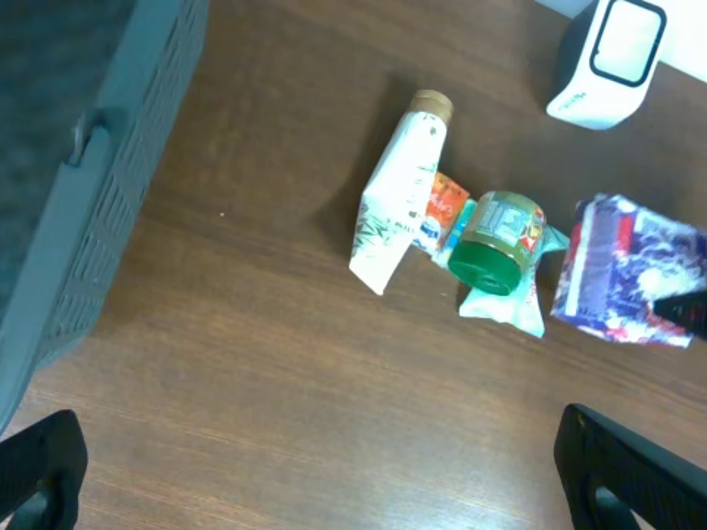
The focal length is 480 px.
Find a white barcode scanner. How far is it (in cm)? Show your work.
Position in the image: (611, 41)
Edges: (560, 50), (653, 72)
Size in the image = sqrt((653 - 560)**2 + (72 - 50)**2) = 96 px
Real size ~ 10.1 cm
Distance from the camera = focal length * real size / size in the image = 480 * 10.1 / 96 = 50.5 cm
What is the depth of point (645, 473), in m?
0.07
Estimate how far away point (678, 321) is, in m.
0.46
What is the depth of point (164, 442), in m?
0.43
